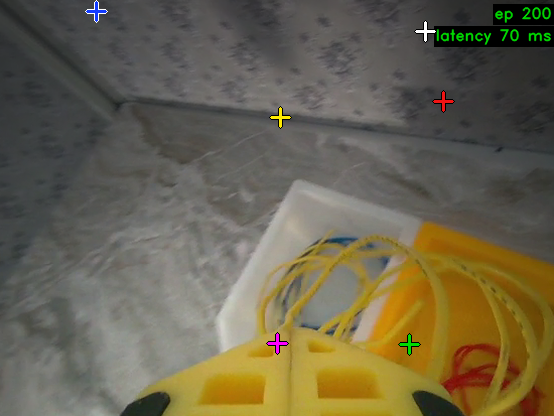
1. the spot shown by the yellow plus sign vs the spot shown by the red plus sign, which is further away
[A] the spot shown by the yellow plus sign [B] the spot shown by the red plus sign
[A] the spot shown by the yellow plus sign
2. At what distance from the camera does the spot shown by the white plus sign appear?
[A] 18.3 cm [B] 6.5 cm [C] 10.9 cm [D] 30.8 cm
[D] 30.8 cm
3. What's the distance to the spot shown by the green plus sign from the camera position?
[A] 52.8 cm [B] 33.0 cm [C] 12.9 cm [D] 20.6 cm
[B] 33.0 cm
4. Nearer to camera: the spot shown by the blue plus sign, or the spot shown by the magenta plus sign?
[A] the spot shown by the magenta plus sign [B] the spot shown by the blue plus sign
[A] the spot shown by the magenta plus sign
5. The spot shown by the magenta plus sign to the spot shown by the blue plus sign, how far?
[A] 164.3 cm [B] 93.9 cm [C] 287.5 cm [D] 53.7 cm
[D] 53.7 cm
